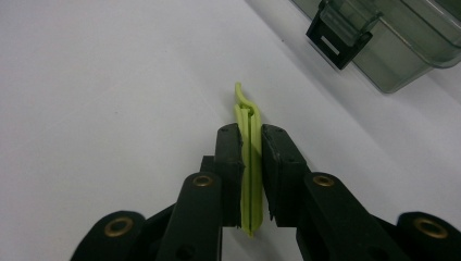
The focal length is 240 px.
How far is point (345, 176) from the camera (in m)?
0.110
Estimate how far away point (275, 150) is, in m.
0.079
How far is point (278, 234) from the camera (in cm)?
10.0
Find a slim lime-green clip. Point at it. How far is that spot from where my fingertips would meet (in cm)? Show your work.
Where the fingertips would meet: at (248, 148), depth ≈ 11.2 cm
Slim lime-green clip: at (245, 109), depth ≈ 9.0 cm
Ahead = object depth − fingertip depth = 9.0 − 11.2 = -2.2 cm
Right of the fingertips ≈ -0.3 cm
Down from the fingertips ≈ -1.7 cm
Total distance = √(ahead² + right² + down²) = √((-2.2)² + (-0.3)² + (-1.7)²) = 2.8 cm
